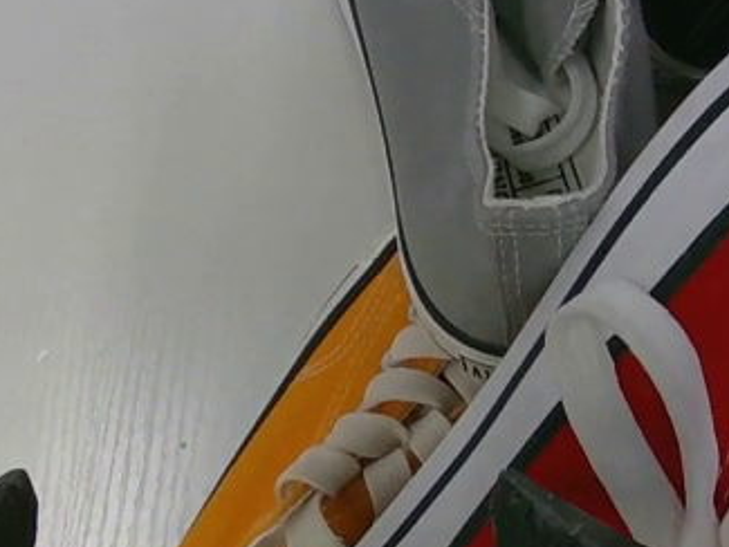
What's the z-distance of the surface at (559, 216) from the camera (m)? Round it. around 0.16 m
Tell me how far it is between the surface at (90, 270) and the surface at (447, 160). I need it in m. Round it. around 0.15 m
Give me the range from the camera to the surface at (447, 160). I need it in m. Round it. around 0.21 m
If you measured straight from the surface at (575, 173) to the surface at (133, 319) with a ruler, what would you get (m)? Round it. around 0.15 m
